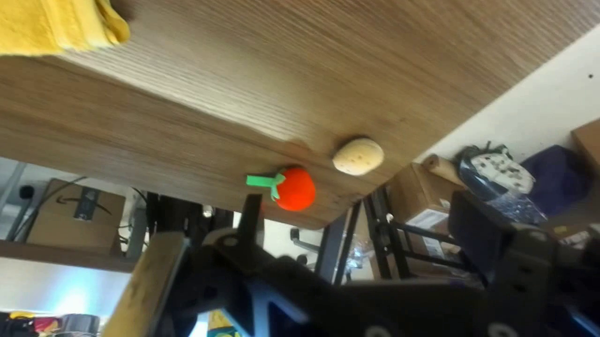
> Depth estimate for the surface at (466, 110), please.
360 mm
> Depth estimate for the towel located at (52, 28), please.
255 mm
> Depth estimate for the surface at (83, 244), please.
1362 mm
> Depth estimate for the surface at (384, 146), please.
395 mm
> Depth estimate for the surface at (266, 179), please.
422 mm
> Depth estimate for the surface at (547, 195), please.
1653 mm
